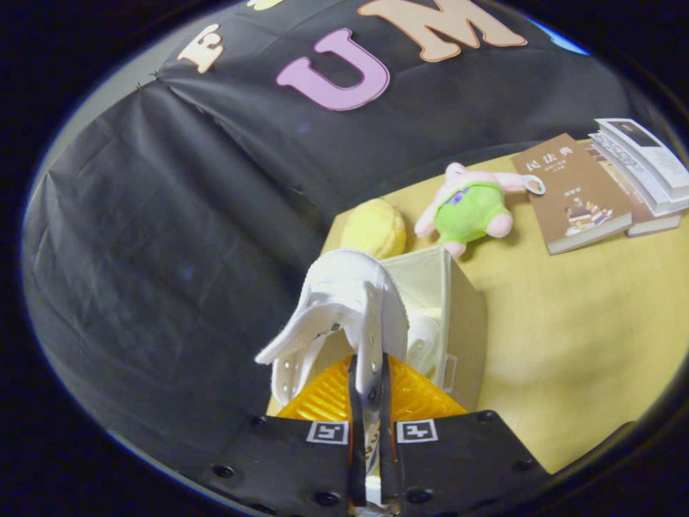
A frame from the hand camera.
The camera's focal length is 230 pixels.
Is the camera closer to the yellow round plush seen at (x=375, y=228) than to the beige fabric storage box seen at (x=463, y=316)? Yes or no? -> No
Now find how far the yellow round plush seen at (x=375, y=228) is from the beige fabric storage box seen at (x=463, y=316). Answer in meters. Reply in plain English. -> approx 0.321 m
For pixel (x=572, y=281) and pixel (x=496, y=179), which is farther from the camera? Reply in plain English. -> I'd go with pixel (x=496, y=179).
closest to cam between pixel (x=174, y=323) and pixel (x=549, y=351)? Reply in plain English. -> Pixel (x=549, y=351) sits closer.
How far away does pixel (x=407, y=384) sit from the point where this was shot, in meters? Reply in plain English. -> The depth is 0.100 m.
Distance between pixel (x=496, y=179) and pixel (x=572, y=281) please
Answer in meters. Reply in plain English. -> Roughly 0.232 m.
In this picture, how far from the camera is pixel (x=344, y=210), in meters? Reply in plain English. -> Approximately 1.032 m.
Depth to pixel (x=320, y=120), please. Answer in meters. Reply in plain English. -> I'd estimate 0.681 m.
